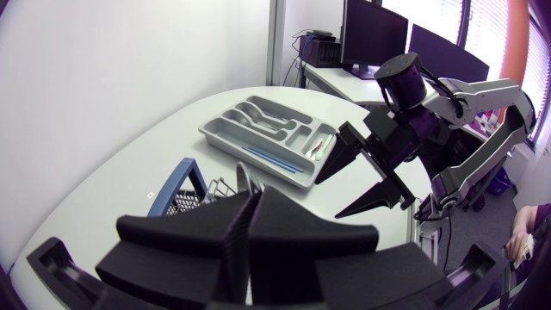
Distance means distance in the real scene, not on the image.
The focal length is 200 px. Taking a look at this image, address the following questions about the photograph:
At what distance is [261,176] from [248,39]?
867mm

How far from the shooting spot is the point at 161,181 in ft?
1.504

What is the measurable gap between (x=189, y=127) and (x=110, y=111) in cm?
29.8

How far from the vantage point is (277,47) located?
0.865m

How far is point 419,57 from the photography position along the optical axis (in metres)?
1.091

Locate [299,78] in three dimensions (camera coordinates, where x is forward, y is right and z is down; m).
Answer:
(1.594, 0.271, -0.527)

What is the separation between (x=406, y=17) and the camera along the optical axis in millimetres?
1449

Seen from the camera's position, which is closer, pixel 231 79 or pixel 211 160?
pixel 211 160

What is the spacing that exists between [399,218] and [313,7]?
2.089 meters

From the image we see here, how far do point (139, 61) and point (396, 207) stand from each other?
2.946 feet

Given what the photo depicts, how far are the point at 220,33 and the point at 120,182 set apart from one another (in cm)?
76.7

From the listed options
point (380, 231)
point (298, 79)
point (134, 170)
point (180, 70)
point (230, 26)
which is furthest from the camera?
point (298, 79)

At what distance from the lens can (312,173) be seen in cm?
49.3

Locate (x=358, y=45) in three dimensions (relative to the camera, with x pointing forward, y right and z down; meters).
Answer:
(1.024, 0.572, -0.598)

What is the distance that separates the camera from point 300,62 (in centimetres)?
134.8

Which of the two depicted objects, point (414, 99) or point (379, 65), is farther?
point (379, 65)

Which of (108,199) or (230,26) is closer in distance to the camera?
(108,199)

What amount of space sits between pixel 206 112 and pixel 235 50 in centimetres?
44.9

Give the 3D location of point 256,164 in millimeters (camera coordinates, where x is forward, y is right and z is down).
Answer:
(500, -29, 60)

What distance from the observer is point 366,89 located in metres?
1.026

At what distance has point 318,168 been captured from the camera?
47.6cm

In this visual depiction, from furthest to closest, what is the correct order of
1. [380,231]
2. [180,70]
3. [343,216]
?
[180,70]
[380,231]
[343,216]

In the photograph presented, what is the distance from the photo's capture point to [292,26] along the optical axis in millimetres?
1449
